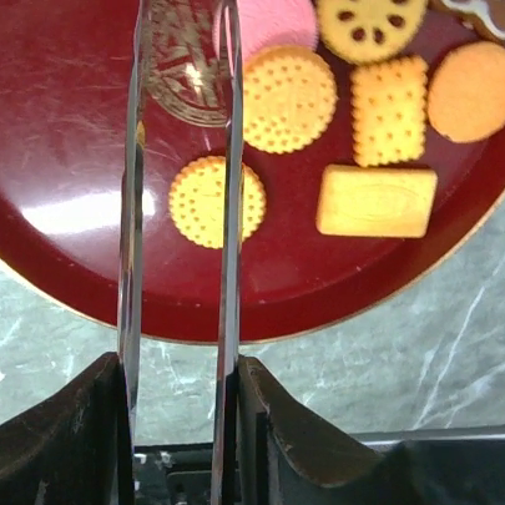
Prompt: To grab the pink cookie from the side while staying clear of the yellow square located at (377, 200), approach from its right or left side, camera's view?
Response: left

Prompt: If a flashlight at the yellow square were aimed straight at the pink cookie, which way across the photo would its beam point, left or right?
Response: left

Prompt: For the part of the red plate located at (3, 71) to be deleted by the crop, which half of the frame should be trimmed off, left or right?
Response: left

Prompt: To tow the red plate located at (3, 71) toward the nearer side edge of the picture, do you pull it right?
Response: no

